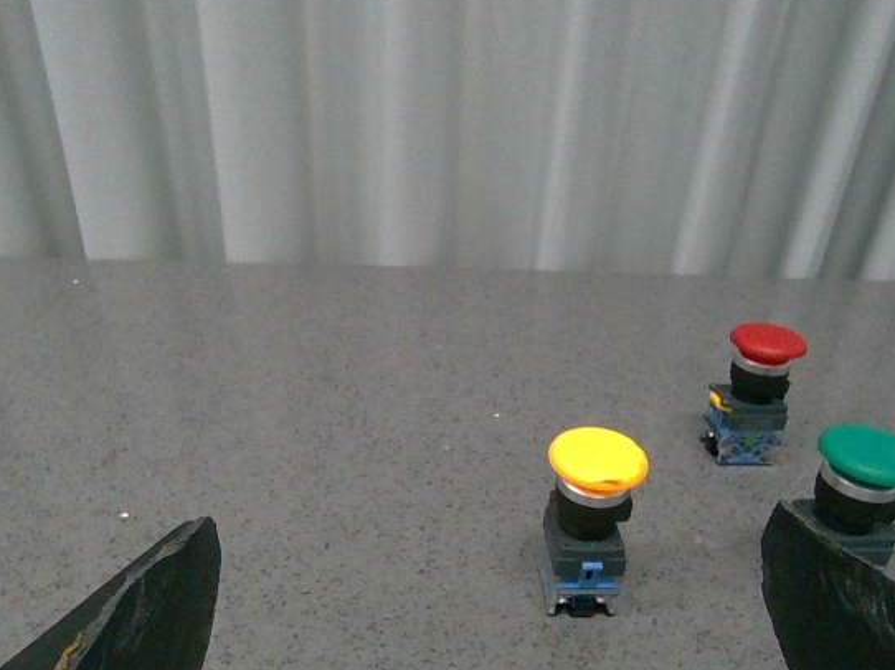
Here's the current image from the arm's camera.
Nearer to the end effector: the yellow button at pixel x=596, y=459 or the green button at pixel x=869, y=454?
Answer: the yellow button
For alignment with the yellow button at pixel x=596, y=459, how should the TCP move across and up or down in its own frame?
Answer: right by 6.2 cm / down by 8.3 cm
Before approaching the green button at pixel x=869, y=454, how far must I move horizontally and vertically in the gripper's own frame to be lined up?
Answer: right by 17.2 cm / down by 8.2 cm
